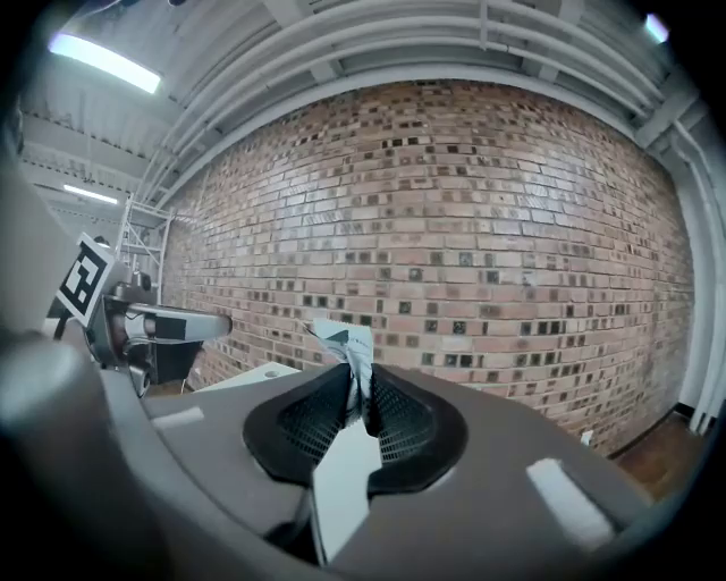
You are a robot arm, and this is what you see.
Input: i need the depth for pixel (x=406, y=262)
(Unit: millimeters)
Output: 605 mm
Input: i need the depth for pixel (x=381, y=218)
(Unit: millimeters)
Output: 642 mm
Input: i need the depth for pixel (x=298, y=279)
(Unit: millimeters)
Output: 740 mm
